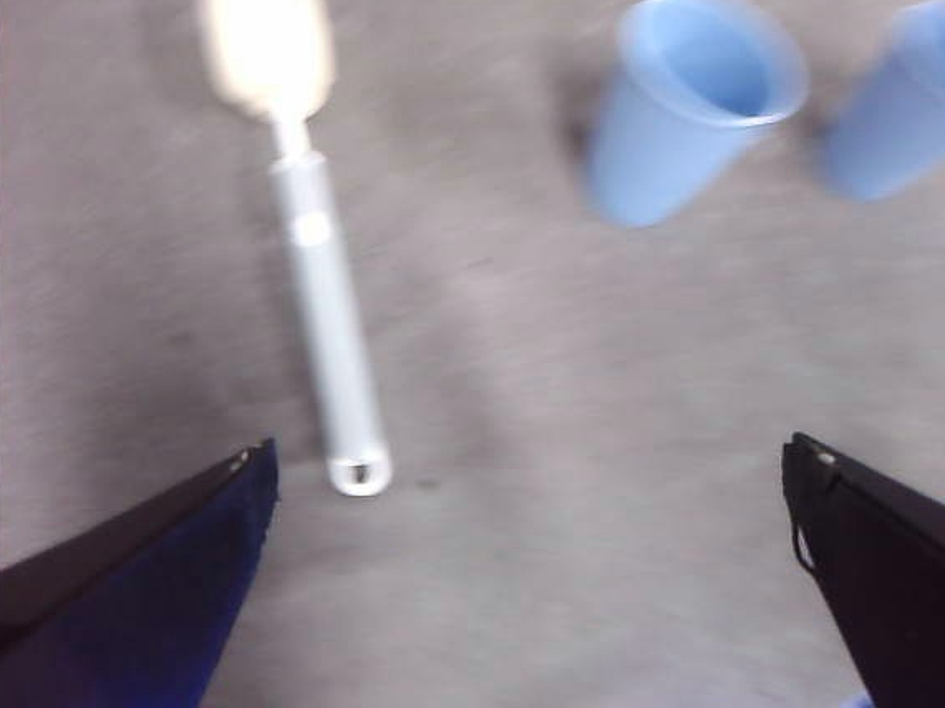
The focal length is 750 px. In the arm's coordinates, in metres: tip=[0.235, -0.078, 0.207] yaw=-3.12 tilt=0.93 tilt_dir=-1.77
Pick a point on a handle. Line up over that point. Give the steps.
Handle: at (357, 451)
Spot straight below the gripper: (397, 633)
Offset right in the picture ≈ -0.024 m
Offset up in the picture ≈ 0.071 m
Picture right, in the arm's axes = (cos(yaw), sin(yaw)) = (cos(-3.12), sin(-3.12)) = (-1.000, -0.022)
Picture up, in the arm's axes = (-sin(yaw), cos(yaw)) = (0.022, -1.000)
Move = offset right × picture right + offset up × picture up = -0.024 × (-1.000, -0.022) + 0.071 × (0.022, -1.000) = (0.026, -0.070) m
Goal = tip + move = (0.235, -0.078) + (0.026, -0.070) = (0.261, -0.148) m
Distance to move = √(0.026² + (-0.070)²) = 0.075 m
Already lined up (within 0.02 m)? 0.075 ≥ 0.02, so no
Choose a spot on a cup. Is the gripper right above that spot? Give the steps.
Cup: at (909, 115)
Spot straight below the gripper: (397, 633)
Offset right in the picture ≈ 0.253 m
Offset up in the picture ≈ 0.266 m
Picture right, in the arm's axes = (cos(yaw), sin(yaw)) = (cos(-3.12), sin(-3.12)) = (-1.000, -0.022)
Picture up, in the arm's axes = (-sin(yaw), cos(yaw)) = (0.022, -1.000)
Move = offset right × picture right + offset up × picture up = 0.253 × (-1.000, -0.022) + 0.266 × (0.022, -1.000) = (-0.247, -0.272) m
Goal = tip + move = (0.235, -0.078) + (-0.247, -0.272) = (-0.012, -0.350) m
Distance to move = √((-0.247)² + (-0.272)²) = 0.367 m
Lined up (within 0.02 m)? 0.367 ≥ 0.02, so no
